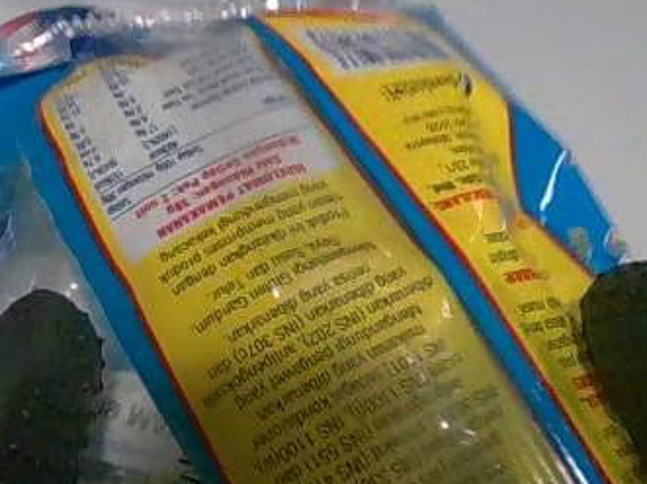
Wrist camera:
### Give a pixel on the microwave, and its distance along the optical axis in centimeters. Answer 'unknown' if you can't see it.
unknown

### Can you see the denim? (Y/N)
N

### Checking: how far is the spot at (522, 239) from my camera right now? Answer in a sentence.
I'd say 11.5 cm.

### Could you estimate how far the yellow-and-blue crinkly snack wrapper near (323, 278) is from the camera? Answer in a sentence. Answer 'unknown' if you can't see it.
It's about 9.6 cm away.

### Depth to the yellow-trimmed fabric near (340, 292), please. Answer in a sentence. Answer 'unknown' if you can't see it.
unknown

